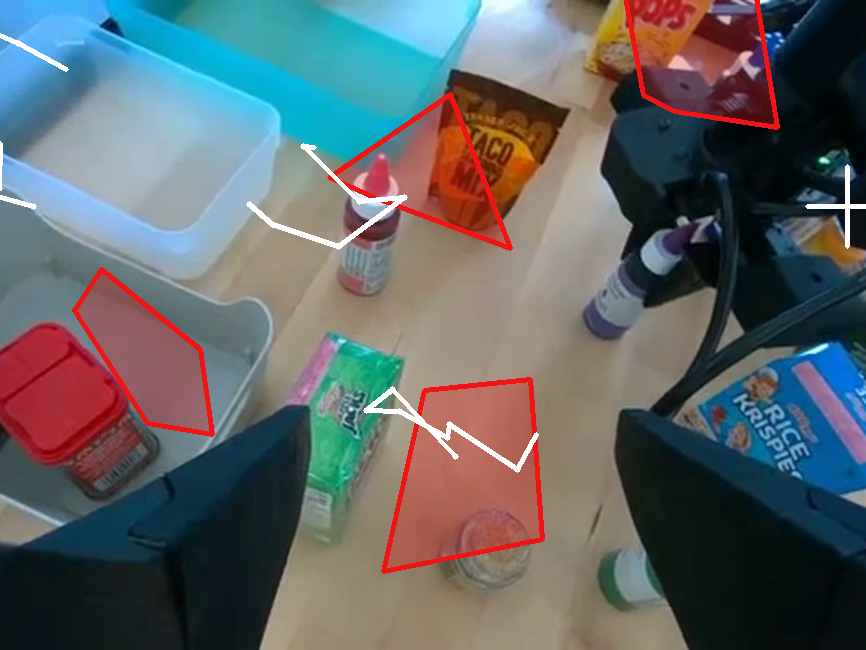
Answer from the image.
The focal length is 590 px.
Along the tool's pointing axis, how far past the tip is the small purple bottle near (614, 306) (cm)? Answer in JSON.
{"result_cm": 29.2}
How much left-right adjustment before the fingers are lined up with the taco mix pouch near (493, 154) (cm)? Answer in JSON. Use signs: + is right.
{"right_cm": 4.8}
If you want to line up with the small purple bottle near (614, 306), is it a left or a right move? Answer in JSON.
{"result": "right"}
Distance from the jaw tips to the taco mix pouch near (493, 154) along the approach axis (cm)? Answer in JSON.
{"result_cm": 32.5}
